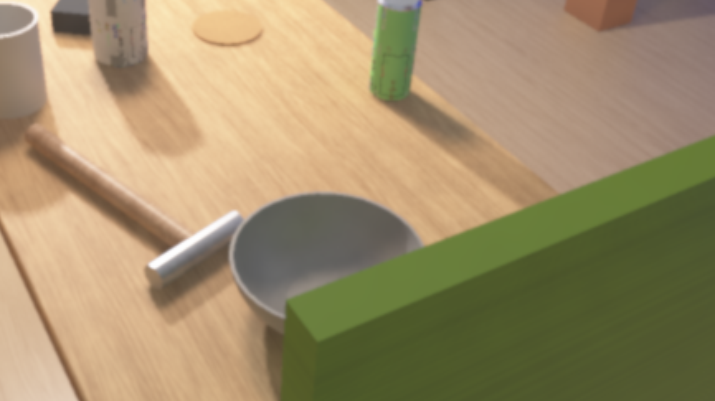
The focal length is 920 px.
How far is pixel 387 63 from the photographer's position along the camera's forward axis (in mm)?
1115

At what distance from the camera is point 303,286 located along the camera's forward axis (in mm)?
883

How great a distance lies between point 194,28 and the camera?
1.249 meters

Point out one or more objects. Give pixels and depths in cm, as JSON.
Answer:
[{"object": "can", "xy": [395, 45], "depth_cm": 109.7}, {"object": "mug", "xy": [4, 60], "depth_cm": 101.0}, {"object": "jar", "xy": [118, 10], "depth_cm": 110.7}, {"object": "hammer", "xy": [141, 212], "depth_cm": 91.8}]

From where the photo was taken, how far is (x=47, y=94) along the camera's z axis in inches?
43.02

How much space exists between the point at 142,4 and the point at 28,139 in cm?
23.6

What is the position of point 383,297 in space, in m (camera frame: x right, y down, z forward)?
(0.008, 0.031, 0.303)

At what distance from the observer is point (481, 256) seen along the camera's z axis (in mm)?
322

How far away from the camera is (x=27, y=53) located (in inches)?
40.30

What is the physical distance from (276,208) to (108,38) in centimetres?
39.5

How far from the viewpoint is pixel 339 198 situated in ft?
2.975

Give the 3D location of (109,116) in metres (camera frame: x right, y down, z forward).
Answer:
(-0.294, -0.100, 1.079)

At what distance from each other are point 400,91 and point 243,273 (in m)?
0.387

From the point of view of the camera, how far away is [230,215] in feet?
3.015

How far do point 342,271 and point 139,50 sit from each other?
45.0cm
